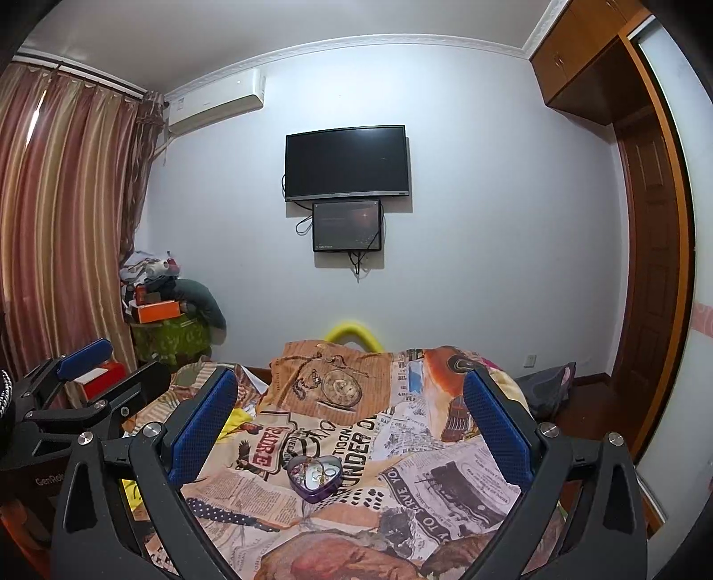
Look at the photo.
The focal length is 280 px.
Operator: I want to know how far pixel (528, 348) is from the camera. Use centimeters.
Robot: 150.3 centimeters
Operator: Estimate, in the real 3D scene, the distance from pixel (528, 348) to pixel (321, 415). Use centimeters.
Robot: 148.6 centimeters
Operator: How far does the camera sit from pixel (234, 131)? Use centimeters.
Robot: 157.7 centimeters
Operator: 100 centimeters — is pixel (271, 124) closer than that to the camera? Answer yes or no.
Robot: no
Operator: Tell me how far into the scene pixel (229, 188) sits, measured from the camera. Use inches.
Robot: 64.9 inches
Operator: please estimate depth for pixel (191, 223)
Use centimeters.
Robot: 173.4 centimeters
